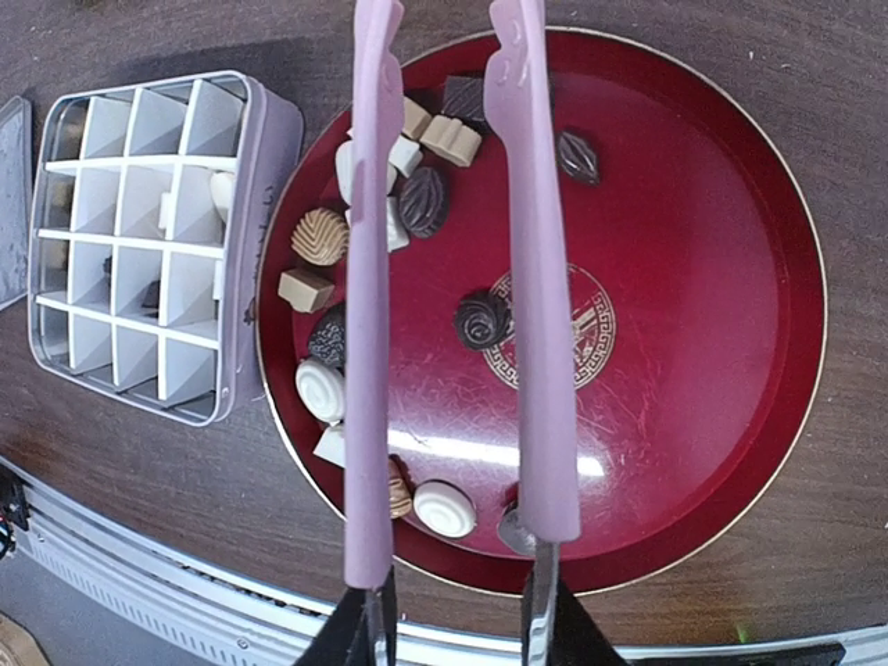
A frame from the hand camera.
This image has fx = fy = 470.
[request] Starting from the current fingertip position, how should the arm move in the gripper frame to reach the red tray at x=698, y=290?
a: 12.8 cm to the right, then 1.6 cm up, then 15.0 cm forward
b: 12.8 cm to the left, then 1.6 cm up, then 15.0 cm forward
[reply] a: 12.8 cm to the right, then 1.6 cm up, then 15.0 cm forward
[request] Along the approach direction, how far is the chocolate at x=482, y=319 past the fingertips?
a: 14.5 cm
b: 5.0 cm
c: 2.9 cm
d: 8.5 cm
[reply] a: 14.5 cm
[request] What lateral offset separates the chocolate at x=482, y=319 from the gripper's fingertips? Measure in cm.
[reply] 1.3 cm to the right
